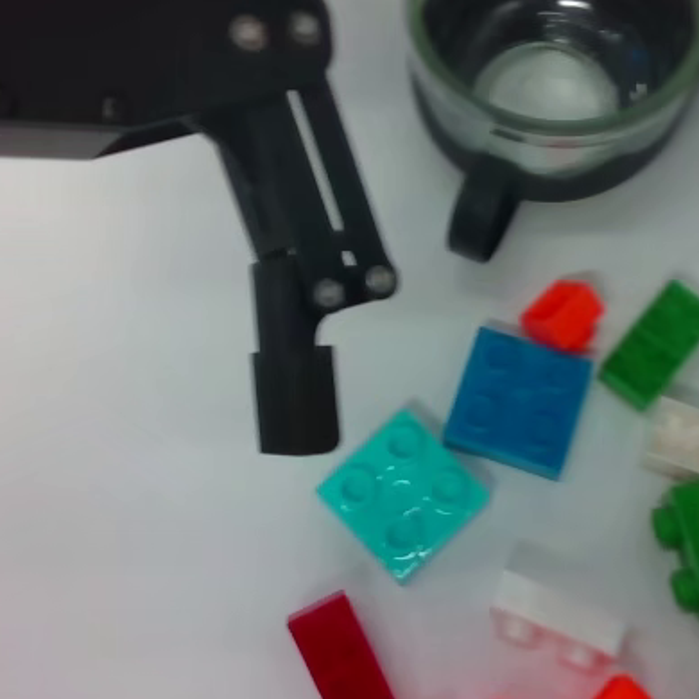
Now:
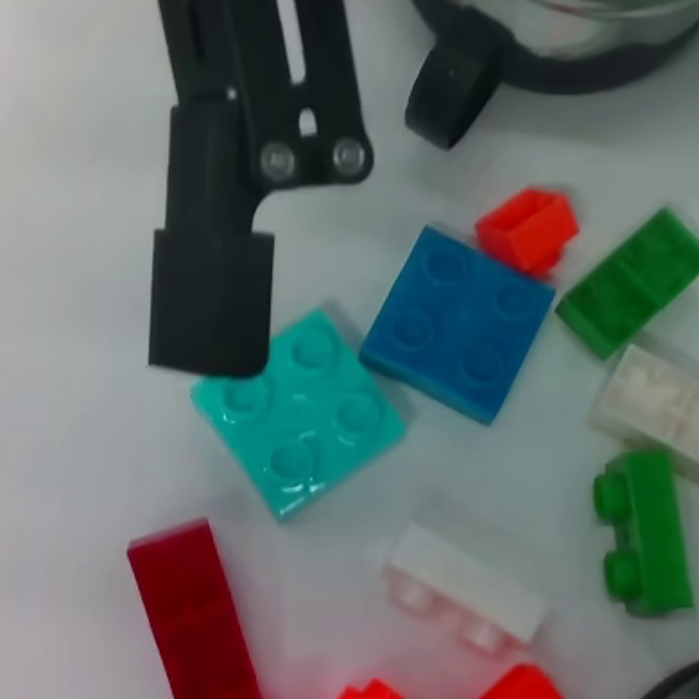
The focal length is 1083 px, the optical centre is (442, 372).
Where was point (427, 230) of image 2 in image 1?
[481, 329]
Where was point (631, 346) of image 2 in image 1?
[663, 398]
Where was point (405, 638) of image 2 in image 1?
[516, 666]
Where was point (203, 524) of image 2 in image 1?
[341, 595]
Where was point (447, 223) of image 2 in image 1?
[497, 319]
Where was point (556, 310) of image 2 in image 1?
[597, 377]
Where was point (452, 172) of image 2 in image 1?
[494, 277]
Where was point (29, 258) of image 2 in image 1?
[174, 406]
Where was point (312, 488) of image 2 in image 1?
[422, 554]
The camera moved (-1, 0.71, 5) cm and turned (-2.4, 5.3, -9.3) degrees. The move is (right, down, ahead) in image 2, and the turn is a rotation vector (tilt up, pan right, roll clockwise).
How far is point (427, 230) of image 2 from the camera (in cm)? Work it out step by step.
In image 1: (481, 329)
Lens distortion: small
Corrected for the turn = (481, 329) rotated by (2.4, -5.3, 9.3) degrees = (391, 282)
Shift in y = 282 - 230 = 52 px
Pixels from centre = 282 - 372 = -90 px
Depth = (focal length * move down - pixels from centre * move ahead) / shift = (1083 * 0.71 - (-90) * 5) / 52 = (768.93 - (-450)) / 52 = 1218.93 / 52 = 23.4 cm
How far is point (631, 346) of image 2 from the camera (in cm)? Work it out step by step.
In image 1: (663, 398)
Lens distortion: small
Corrected for the turn = (663, 398) rotated by (2.4, -5.3, 9.3) degrees = (557, 380)
Shift in x = 557 - 631 = -74 px
Pixels from centre = 557 - 442 = 115 px
Depth = (focal length * move right - pixels from centre * move ahead) / shift = (1083 * (-1) - 115 * 5) / (-74) = (-1083 - 575) / (-74) = -1658 / (-74) = 22.4 cm
